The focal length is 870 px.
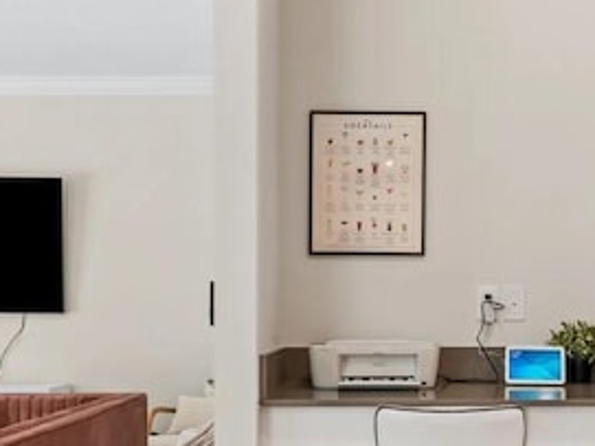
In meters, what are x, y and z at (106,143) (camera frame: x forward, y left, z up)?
(6.08, 1.28, 0.52)

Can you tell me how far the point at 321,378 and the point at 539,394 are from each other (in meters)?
0.69

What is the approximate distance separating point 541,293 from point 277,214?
3.19ft

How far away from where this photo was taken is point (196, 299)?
5934 mm

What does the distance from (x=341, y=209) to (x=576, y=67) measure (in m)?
0.98

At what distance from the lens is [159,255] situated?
5.98m

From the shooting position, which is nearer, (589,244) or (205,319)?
(589,244)

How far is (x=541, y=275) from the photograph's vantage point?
303 centimetres

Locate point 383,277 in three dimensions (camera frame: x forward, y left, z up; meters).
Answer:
(3.08, -0.31, -0.20)

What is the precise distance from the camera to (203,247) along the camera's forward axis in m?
5.95

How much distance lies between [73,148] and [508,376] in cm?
407

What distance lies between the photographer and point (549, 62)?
3.10 meters

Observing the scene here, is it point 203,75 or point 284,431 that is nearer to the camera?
point 284,431

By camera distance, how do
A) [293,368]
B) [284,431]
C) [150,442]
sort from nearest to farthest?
[284,431], [293,368], [150,442]

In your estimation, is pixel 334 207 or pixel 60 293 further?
pixel 60 293

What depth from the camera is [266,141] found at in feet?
8.81

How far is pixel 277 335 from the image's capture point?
2969mm

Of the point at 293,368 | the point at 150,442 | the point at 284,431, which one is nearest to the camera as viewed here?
the point at 284,431

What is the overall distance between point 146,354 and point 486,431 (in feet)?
13.2

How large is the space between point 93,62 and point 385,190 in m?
3.20

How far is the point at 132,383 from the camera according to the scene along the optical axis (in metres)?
5.94

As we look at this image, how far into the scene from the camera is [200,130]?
6039mm

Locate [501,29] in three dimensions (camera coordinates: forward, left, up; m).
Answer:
(3.13, -0.73, 0.69)
